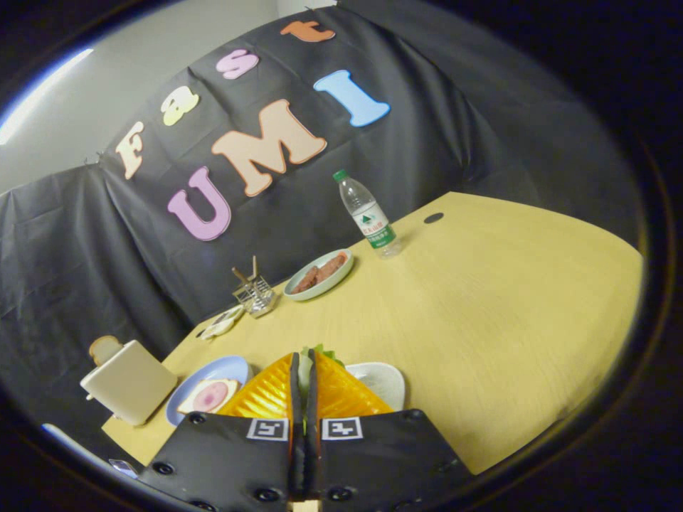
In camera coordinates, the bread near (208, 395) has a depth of 27 cm.
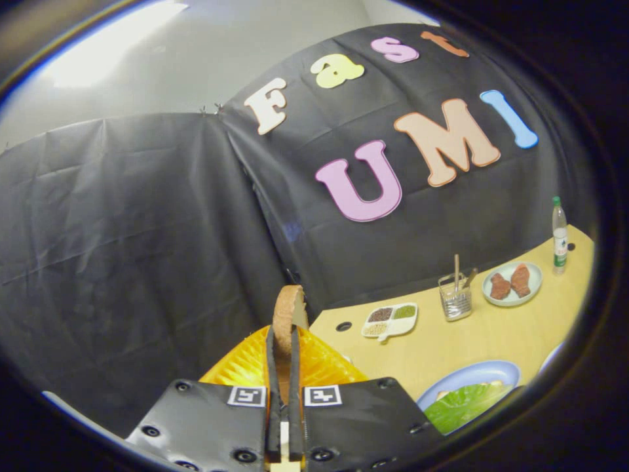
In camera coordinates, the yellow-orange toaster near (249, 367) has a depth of 8 cm.
